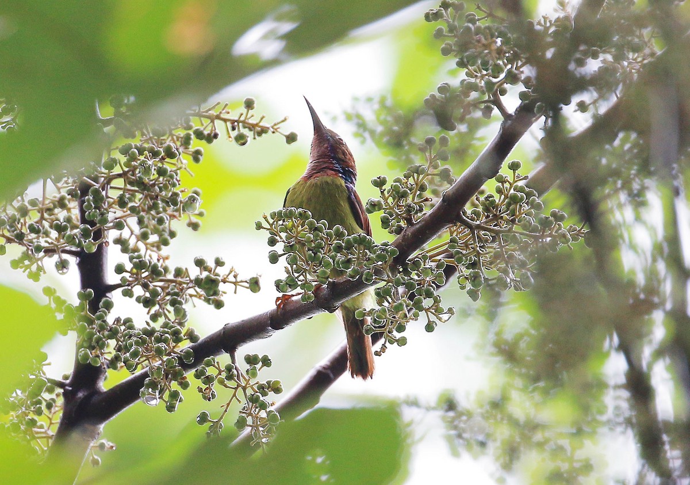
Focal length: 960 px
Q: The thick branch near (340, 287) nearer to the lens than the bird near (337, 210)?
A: yes
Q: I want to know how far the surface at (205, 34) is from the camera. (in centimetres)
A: Close to 18.7 cm.
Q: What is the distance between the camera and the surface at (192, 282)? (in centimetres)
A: Roughly 33.8 cm from the viewpoint.
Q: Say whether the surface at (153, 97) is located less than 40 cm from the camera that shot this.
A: yes
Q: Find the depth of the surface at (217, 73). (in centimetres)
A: It's 18.9 cm away.
